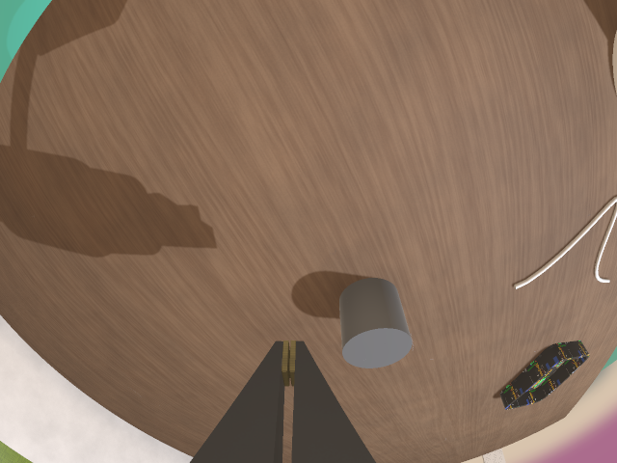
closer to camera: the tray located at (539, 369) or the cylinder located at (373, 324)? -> the cylinder
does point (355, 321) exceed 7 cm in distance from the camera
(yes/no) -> yes
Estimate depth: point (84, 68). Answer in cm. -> 12 cm
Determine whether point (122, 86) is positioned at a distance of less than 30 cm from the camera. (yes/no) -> yes
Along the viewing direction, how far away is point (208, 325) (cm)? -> 23 cm
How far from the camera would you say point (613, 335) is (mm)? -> 264 mm
